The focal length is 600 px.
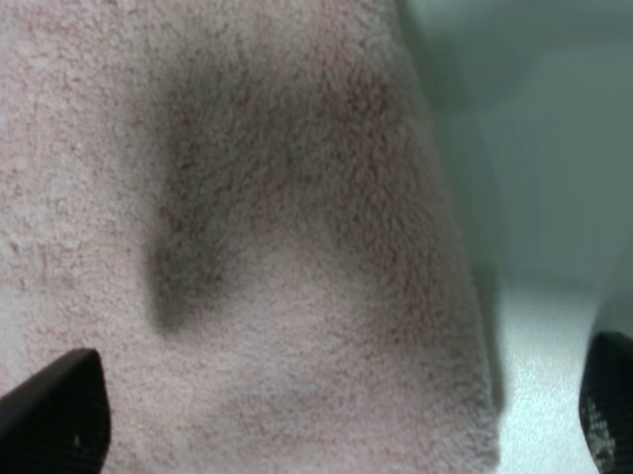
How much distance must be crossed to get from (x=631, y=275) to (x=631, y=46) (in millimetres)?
40

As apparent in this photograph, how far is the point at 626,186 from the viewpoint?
0.10m

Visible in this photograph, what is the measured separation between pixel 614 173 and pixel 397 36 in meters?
0.04

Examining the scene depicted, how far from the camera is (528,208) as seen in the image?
0.11 metres

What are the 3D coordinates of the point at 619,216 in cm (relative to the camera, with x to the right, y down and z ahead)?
(5.3, -0.3, 10.6)

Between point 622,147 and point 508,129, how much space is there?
0.061 ft

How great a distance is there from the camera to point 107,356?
150 mm

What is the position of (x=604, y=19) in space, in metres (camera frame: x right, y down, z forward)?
(0.047, -0.035, 0.099)

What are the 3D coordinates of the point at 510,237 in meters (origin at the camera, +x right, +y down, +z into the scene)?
(0.037, 0.001, 0.113)

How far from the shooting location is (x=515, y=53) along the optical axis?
0.342 feet

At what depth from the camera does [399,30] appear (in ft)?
0.36

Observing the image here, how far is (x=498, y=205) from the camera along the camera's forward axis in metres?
0.11

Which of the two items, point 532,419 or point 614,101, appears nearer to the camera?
point 614,101

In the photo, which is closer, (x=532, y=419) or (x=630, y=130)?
(x=630, y=130)

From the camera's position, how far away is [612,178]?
0.340ft

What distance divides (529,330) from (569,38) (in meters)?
0.05

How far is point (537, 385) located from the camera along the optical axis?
0.398 feet

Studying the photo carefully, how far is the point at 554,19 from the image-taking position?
0.10 meters

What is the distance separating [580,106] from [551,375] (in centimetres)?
5.3
